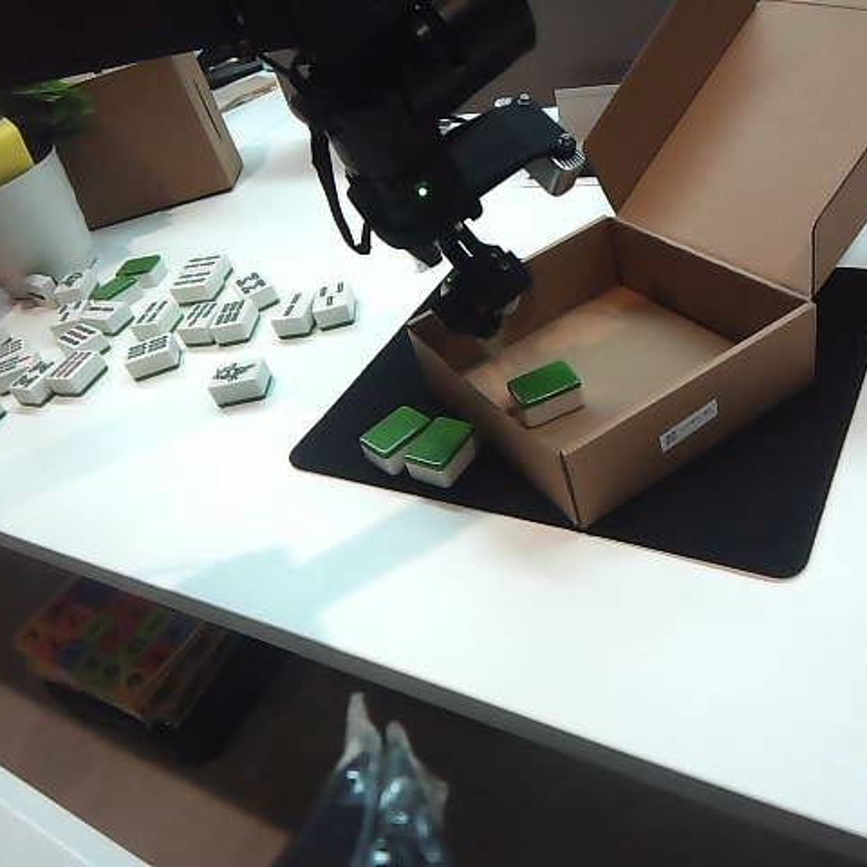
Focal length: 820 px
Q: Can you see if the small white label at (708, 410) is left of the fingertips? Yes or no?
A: No
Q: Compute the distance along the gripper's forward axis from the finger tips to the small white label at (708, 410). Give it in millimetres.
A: About 361 millimetres, forward only.
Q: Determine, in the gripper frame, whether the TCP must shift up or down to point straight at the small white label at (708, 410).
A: Shift down.
